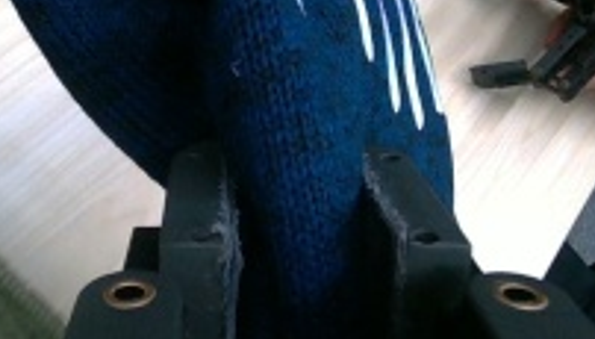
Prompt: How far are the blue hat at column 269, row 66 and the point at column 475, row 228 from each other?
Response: 408 mm

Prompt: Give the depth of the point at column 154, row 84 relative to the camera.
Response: 113 mm

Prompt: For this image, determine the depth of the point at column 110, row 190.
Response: 384 mm

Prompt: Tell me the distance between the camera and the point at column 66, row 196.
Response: 373 mm

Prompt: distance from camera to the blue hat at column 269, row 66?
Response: 90 mm

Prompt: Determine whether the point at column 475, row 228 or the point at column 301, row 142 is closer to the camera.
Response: the point at column 301, row 142

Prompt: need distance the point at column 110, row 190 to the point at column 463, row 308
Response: 334 mm

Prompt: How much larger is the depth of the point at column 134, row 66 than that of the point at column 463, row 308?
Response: 33 mm

